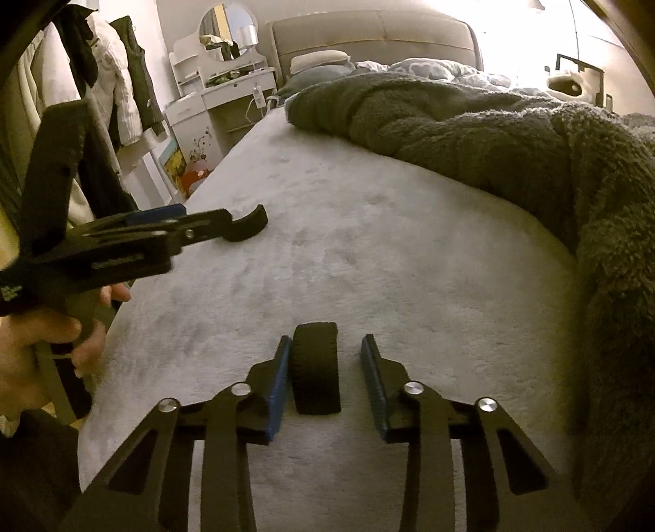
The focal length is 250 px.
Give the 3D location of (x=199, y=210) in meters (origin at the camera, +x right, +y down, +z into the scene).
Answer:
(-0.162, -0.081, 0.282)

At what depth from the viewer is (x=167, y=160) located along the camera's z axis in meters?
1.25

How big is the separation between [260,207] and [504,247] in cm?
20.1

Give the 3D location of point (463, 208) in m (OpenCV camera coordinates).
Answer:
(0.117, -0.058, 0.189)

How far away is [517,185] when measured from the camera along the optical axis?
0.523 ft

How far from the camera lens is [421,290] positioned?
0.14 meters

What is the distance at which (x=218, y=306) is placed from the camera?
0.525 feet

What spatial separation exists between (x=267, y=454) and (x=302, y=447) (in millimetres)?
17

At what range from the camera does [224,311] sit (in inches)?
6.14

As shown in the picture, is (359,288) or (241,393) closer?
(241,393)

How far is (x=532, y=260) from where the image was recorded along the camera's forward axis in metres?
0.13

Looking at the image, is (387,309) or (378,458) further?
(387,309)

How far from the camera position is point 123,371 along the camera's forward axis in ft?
0.43

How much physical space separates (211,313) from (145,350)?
2.48 inches

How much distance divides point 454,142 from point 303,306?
211 millimetres

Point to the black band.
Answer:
[315, 368]

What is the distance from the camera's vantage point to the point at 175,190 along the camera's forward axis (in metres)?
1.31

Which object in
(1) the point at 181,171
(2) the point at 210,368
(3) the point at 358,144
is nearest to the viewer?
(2) the point at 210,368
